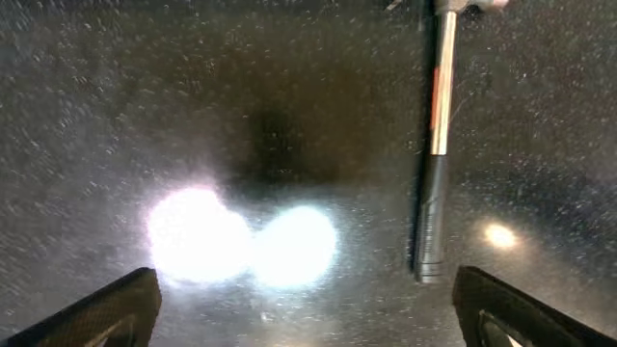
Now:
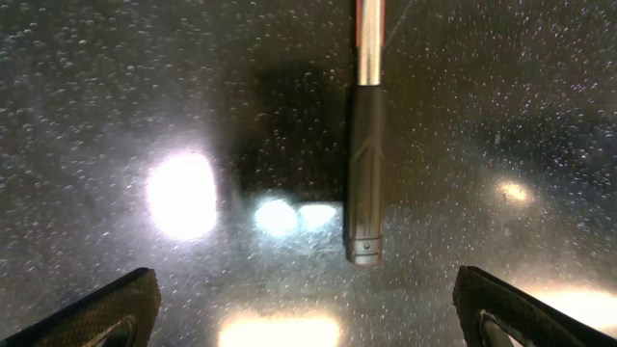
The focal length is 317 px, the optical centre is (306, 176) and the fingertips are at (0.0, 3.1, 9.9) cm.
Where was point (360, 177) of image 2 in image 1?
[430, 217]
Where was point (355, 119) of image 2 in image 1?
[428, 176]
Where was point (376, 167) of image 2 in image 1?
[442, 210]
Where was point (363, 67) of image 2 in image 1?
[435, 141]
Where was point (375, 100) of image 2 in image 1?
[442, 164]
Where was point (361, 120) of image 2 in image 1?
[433, 177]
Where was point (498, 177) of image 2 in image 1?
[520, 220]
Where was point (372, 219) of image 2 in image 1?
[437, 248]
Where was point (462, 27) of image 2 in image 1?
[495, 117]
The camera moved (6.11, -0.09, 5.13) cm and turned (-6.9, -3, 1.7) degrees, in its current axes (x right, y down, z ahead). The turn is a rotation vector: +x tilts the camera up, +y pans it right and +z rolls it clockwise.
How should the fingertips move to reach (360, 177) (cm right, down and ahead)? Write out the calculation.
Same point in image 1: (430, 217)
Lens distortion: small
With the camera's turn undone = (430, 217) rotated by (6.9, 3, -1.7) degrees = (449, 175)
Disparity in x = 449 - 360 = 89 px
Pixels from centre = 449 - 306 = 143 px
Depth = (focal length * move right - pixels from centre * move ahead) / disparity = (317 * 6.11 - 143 * 5.13) / 89 = (1936.87 - 733.59) / 89 = 1203.28 / 89 = 13.5 cm
Right of the camera = (x - centre x) * depth / focal length = (360 - 306) * 13.5 / 317 = 2.3 cm
Down from the camera = (y - centre y) * depth / focal length = (177 - 176) * 13.5 / 317 = 0.0 cm
From the fingertips = (right, down, depth) - fingertips = (2.3, 0.0, 13.5) - (0.0, 3.1, 9.9) = (2.3, -3.1, 3.6) cm
Between the fingers? no
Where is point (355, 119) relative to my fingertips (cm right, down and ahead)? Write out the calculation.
Same point in image 1: (428, 176)
Lens distortion: small
With the camera's turn undone = (428, 176) rotated by (6.9, 3, -1.7) degrees = (448, 133)
Disparity in x = 448 - 355 = 93 px
Pixels from centre = 448 - 306 = 142 px
Depth = (focal length * move right - pixels from centre * move ahead) / disparity = (317 * 6.11 - 142 * 5.13) / 93 = (1936.87 - 728.46) / 93 = 1208.41 / 93 = 13.0 cm
Right of the camera = (x - centre x) * depth / focal length = (355 - 306) * 13.0 / 317 = 2.0 cm
Down from the camera = (y - centre y) * depth / focal length = (119 - 176) * 13.0 / 317 = -2.3 cm
From the fingertips = (right, down, depth) - fingertips = (2.0, -2.3, 13.0) - (0.0, 3.1, 9.9) = (2.0, -5.4, 3.1) cm
Between the fingers? no
